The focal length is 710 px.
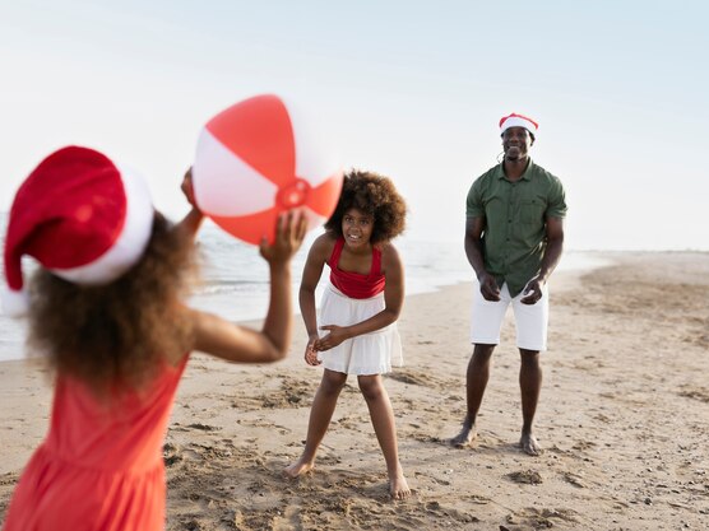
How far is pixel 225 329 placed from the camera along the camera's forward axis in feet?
6.27

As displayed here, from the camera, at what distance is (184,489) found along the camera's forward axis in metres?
3.97

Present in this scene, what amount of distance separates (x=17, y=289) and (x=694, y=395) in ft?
22.1

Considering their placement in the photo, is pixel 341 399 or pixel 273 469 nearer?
pixel 273 469

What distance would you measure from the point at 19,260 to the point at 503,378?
615 centimetres

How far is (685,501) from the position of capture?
4243 mm

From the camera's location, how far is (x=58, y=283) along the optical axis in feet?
5.80

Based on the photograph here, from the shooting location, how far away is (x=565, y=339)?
9928 mm

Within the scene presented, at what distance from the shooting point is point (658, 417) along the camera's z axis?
610 cm

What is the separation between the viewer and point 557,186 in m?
5.11

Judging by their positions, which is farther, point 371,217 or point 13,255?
point 371,217

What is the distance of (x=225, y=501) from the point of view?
386 cm

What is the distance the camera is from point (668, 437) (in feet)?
18.1

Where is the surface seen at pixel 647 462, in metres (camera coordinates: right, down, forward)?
(2.04, 1.38, 4.92)

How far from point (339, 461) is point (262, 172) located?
118 inches

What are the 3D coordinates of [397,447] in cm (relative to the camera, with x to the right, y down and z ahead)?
(27, 116, 451)

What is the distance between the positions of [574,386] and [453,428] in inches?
86.9

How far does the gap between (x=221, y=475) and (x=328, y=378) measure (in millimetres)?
843

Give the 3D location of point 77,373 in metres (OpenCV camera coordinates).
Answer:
(-0.70, 0.27, 1.81)

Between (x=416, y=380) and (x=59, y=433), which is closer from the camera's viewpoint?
(x=59, y=433)

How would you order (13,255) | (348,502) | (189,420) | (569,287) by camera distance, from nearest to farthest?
(13,255), (348,502), (189,420), (569,287)

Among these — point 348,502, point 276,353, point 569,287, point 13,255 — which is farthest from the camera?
point 569,287

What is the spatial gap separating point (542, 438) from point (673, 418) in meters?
1.48
